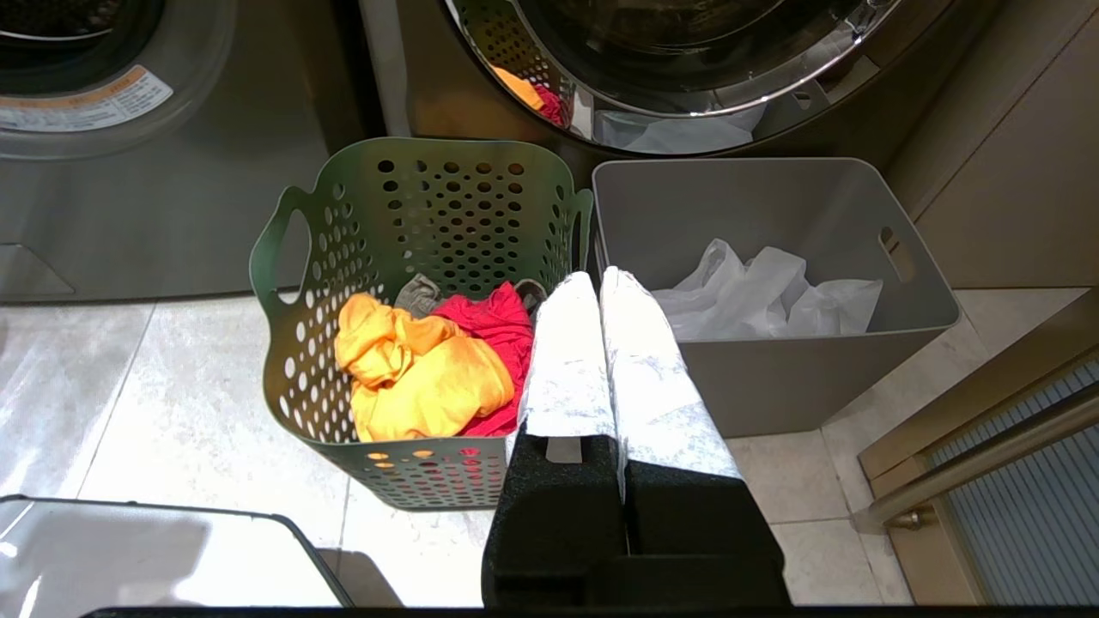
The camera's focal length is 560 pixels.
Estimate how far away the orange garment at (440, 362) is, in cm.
62.5
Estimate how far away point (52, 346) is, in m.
0.798
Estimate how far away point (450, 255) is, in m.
0.794
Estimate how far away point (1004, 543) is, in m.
0.571
